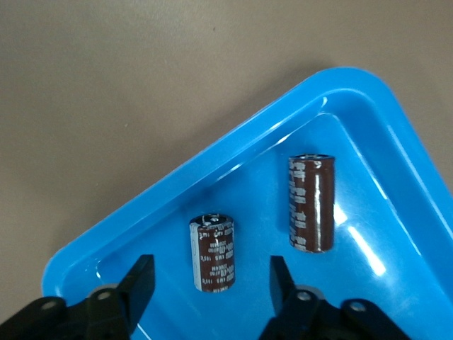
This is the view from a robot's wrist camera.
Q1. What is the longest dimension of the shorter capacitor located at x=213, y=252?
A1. 5.1 centimetres

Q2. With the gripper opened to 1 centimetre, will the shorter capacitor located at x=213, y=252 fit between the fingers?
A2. Nope

